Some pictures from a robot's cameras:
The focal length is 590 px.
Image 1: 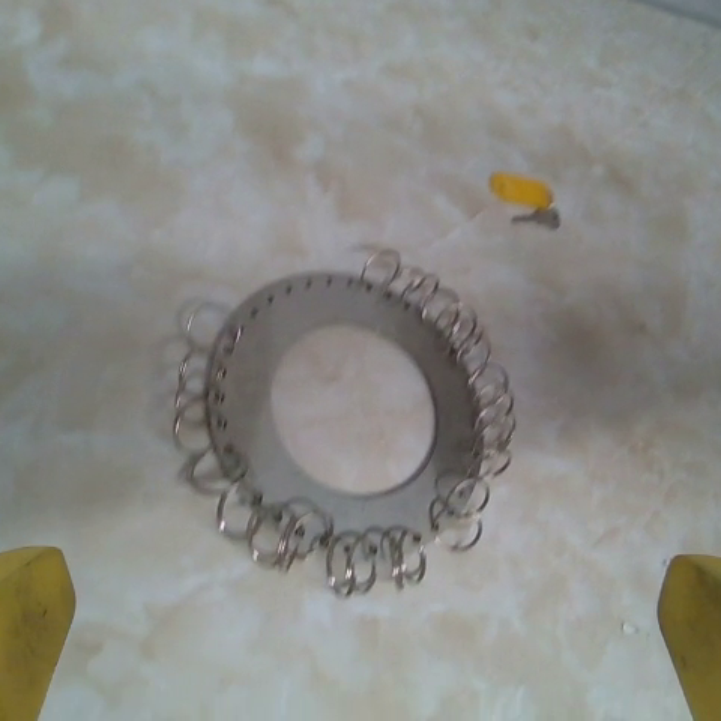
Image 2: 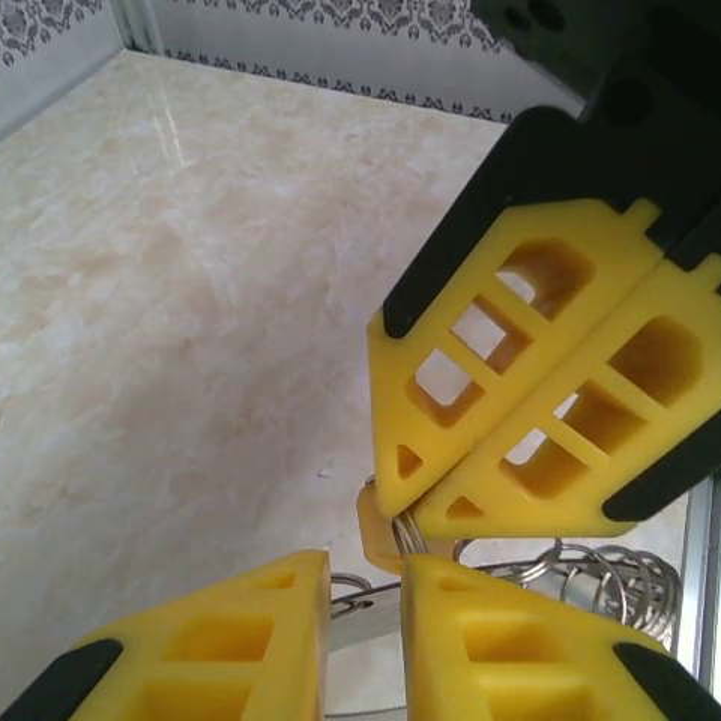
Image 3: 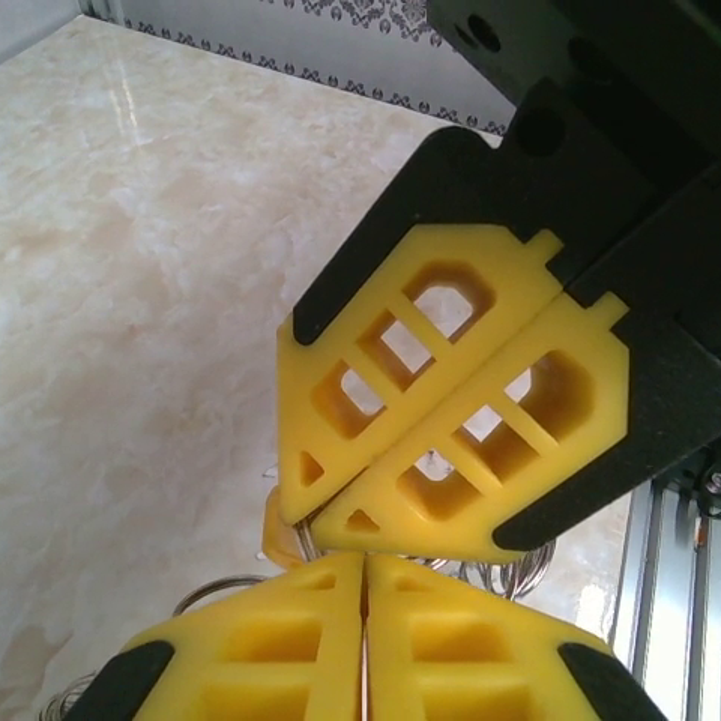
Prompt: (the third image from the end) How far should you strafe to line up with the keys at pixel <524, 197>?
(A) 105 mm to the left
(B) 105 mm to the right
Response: (B) 105 mm to the right

